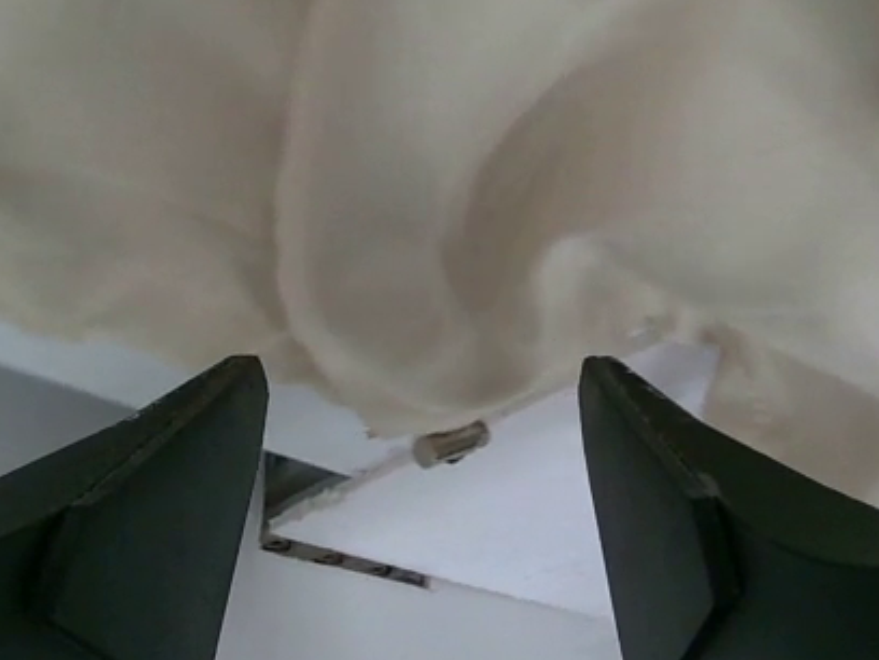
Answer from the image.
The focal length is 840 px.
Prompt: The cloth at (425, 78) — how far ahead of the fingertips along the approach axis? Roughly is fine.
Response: 1 inch from the fingertips.

